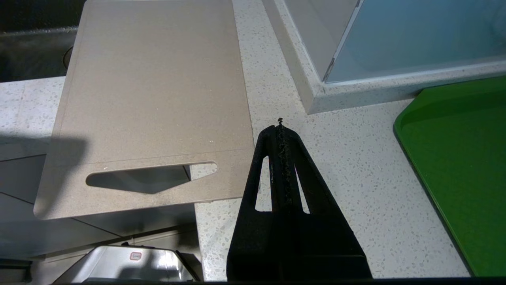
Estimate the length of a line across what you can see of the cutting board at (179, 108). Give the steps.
True size ≈ 25.1 cm
Opposite edges: (58, 110), (248, 108)
Apparent size = √((248 - 58)² + (110 - 108)²) = 190 px
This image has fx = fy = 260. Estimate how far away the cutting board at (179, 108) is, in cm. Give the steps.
Distance from the camera = focal length · true size / apparent size = 260 · 25.1 / 190 = 34.3 cm
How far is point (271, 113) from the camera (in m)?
0.35
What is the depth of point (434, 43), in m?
0.31
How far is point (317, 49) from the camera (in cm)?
31.9
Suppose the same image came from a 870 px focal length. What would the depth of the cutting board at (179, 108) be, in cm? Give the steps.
Distance from the camera = focal length · true size / apparent size = 870 · 25.1 / 190 = 114.9 cm
